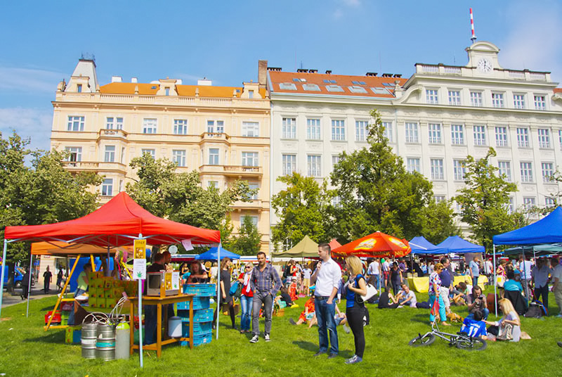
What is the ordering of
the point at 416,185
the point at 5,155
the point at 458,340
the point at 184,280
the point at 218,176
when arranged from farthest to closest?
the point at 218,176 > the point at 416,185 > the point at 5,155 > the point at 184,280 > the point at 458,340

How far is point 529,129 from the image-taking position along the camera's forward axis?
149ft

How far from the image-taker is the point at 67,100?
40.9m

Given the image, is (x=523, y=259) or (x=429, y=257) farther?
(x=429, y=257)

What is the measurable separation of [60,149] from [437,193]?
35.9 metres

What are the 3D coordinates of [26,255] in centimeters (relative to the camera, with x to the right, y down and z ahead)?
(-1382, 364, 2359)

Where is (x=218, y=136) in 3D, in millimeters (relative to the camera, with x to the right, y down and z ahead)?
(-5836, -4847, 40812)

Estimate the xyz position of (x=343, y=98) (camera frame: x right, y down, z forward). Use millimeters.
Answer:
(6331, -9019, 43781)

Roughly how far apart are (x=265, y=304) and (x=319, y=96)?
35.8 metres

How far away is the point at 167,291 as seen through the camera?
8.73 meters

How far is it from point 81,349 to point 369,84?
46.4m

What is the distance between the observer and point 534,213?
139 feet

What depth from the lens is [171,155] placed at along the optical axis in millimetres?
40906

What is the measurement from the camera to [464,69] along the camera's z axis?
149 feet

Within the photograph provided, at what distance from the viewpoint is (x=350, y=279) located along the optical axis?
307 inches

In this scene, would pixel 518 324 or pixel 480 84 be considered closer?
pixel 518 324

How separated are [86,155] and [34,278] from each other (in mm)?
11968

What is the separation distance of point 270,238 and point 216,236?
29.3 meters

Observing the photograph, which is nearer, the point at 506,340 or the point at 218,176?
the point at 506,340

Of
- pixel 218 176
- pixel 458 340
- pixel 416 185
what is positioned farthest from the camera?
pixel 218 176

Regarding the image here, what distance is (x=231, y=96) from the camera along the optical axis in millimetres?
45594

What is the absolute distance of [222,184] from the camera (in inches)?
1558

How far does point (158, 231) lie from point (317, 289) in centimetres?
331
